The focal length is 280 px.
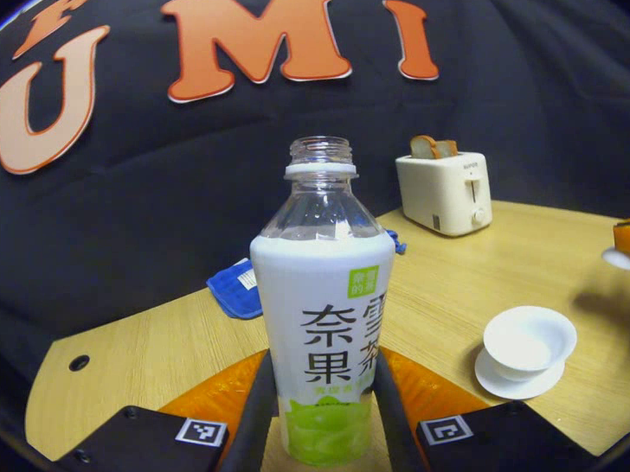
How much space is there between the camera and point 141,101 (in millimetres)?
349

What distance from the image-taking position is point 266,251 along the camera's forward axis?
0.094 m

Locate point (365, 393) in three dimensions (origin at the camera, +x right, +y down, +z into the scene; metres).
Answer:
(0.023, 0.084, 0.109)

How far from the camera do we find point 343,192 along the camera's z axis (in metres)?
0.103

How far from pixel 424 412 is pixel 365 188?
22.03 inches

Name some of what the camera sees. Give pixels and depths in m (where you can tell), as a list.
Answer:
- lid (626, 259)
- open white teacup (528, 341): 0.149 m
- uncapped water bottle (322, 299)

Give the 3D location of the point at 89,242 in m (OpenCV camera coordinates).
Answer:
(-0.400, 0.013, 0.371)

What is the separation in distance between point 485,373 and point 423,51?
0.742m

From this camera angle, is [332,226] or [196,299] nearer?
[332,226]

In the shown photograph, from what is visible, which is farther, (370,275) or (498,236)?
(498,236)

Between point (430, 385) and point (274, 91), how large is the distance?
0.523m

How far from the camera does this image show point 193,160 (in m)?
0.424

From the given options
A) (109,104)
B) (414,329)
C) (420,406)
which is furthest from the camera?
(109,104)

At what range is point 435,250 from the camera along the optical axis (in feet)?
1.357

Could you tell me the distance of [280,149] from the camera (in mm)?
483

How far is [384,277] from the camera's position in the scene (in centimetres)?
9.6

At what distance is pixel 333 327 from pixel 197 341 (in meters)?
0.328

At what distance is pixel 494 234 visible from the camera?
39.7 cm
